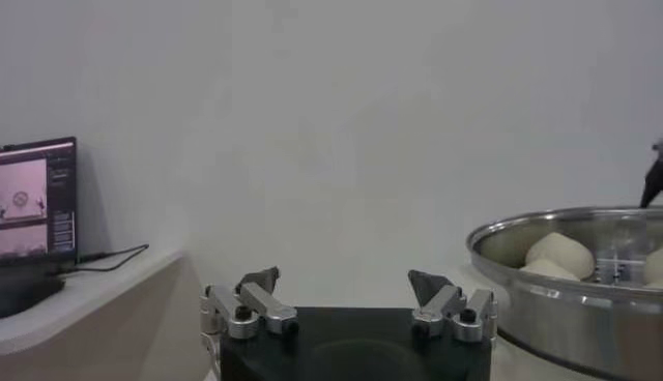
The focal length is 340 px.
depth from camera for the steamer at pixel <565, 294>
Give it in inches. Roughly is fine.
10
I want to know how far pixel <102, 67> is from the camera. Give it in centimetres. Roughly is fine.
67
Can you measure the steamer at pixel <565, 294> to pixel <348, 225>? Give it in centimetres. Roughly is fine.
44
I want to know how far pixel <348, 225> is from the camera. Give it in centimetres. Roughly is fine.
67
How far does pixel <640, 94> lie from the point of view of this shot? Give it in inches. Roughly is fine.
24
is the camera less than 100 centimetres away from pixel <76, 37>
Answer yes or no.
yes
